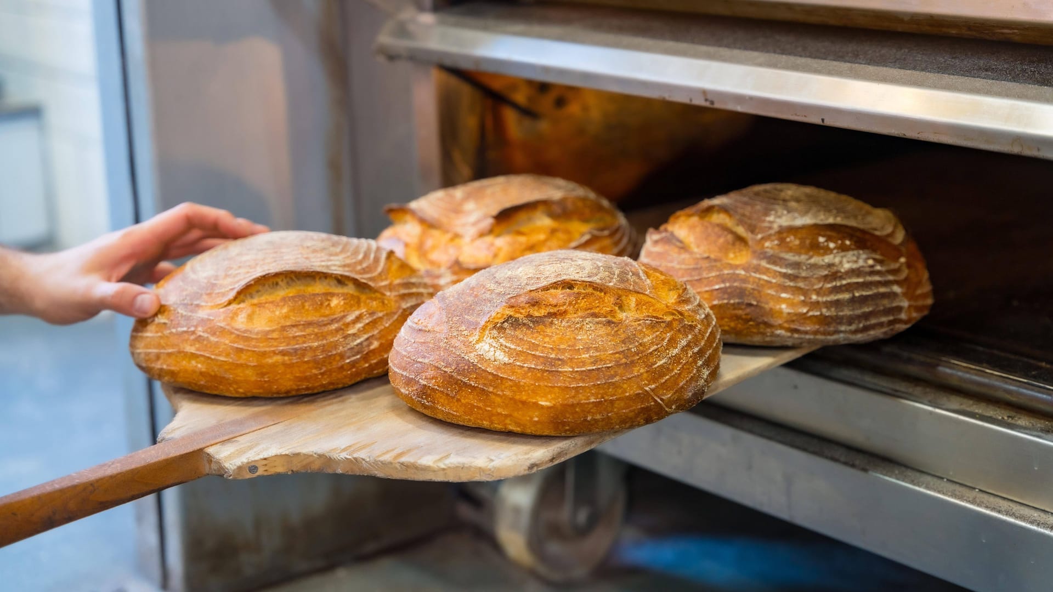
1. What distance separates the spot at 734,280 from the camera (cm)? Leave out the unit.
83
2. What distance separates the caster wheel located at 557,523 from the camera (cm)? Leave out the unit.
129
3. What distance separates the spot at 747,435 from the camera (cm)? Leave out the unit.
92
